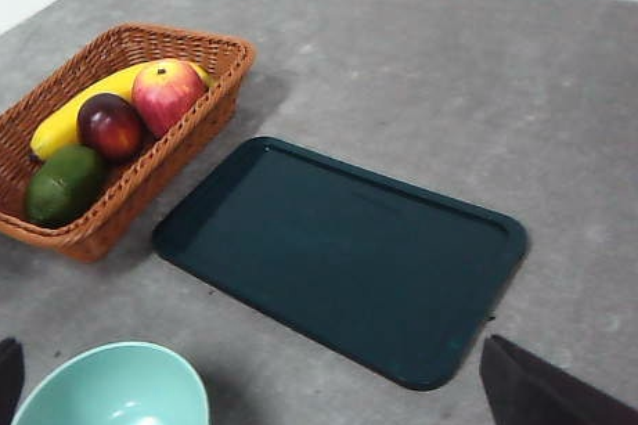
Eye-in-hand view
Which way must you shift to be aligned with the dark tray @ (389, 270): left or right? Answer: right
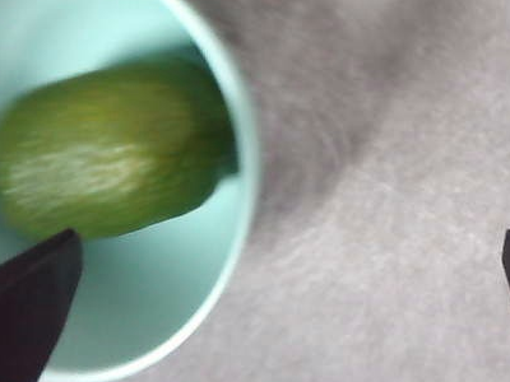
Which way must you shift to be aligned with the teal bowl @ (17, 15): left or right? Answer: left
